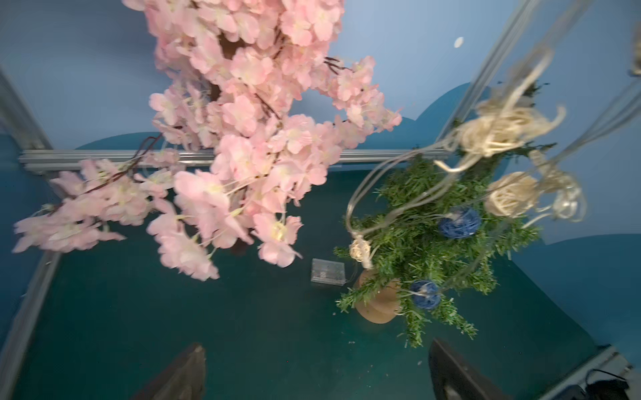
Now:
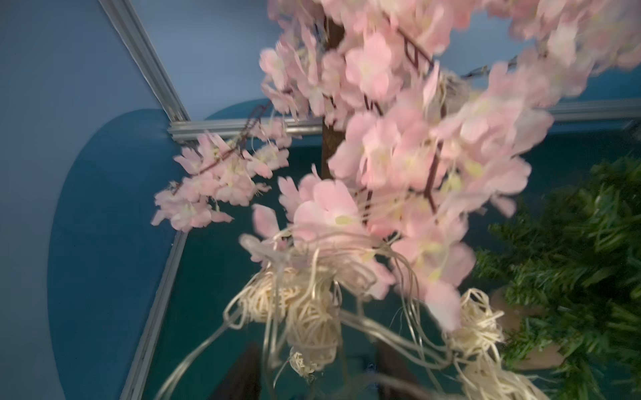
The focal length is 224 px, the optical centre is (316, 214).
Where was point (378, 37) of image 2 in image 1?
[244, 97]
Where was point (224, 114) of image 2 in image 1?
[101, 145]
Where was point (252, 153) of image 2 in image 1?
[145, 176]
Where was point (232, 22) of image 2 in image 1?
[115, 60]
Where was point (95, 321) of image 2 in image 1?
out of view
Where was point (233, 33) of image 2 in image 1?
[117, 70]
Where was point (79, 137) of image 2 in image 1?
out of view
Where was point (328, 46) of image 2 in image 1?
[211, 97]
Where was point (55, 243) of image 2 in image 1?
out of view
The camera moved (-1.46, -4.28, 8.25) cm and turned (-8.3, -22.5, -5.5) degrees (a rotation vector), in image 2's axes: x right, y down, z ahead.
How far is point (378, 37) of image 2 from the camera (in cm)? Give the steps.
Match in image 1: (244, 97)
Lens distortion: small, but non-square pixels can throw off triangulation
Estimated depth ≈ 17.0 cm
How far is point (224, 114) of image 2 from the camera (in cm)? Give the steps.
Match in image 1: (101, 145)
Lens distortion: small
With the camera's turn undone = (101, 145) rotated by (8.3, 22.5, 5.5) degrees = (229, 115)
Parallax in x = 229 − 224 = 5 px, too small to triangulate
Estimated depth ≈ 55.6 cm
